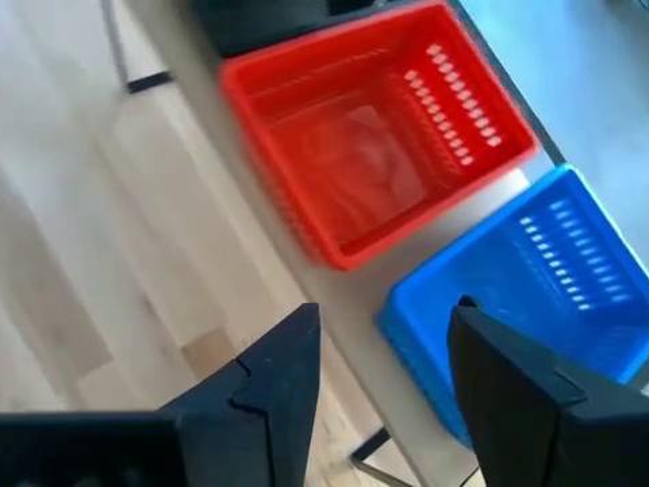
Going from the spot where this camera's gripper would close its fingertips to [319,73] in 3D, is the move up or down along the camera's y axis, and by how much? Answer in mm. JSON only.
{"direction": "up", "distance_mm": 119}

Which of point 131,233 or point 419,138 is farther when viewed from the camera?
point 131,233

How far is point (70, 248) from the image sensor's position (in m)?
0.362

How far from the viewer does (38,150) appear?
37.5cm

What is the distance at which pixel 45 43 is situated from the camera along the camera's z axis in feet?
1.322

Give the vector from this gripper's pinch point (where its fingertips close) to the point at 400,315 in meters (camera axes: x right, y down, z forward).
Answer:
(0.020, 0.015, 0.096)

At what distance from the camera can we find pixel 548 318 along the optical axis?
294 mm

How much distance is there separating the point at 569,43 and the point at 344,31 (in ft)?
7.704

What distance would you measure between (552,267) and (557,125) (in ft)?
6.214

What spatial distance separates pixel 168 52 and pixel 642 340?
13.08 inches

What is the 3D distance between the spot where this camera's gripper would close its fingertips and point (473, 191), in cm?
15.8

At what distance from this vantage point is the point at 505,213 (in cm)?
23.4

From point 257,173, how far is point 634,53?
2.780 meters

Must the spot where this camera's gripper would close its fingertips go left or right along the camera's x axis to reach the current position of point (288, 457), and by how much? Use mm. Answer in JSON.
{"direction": "left", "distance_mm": 22}

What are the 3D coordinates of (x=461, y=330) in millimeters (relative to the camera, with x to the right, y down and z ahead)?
(29, 19, 92)

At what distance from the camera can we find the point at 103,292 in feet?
1.178

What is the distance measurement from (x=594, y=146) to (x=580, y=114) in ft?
0.544

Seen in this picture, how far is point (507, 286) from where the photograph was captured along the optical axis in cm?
29.0

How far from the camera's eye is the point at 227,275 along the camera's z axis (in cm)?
39.3

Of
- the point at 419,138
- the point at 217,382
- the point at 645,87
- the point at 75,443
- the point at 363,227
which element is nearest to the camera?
the point at 75,443

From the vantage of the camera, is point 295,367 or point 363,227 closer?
point 295,367

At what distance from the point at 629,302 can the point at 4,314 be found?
43.6 centimetres

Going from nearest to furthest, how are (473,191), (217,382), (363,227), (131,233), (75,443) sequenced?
(75,443) < (217,382) < (473,191) < (363,227) < (131,233)

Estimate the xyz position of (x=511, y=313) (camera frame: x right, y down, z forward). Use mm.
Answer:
(126, 47, 287)

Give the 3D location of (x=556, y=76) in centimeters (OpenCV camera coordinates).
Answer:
(107.8, -77.7, 197.1)

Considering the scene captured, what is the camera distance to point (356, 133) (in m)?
0.291
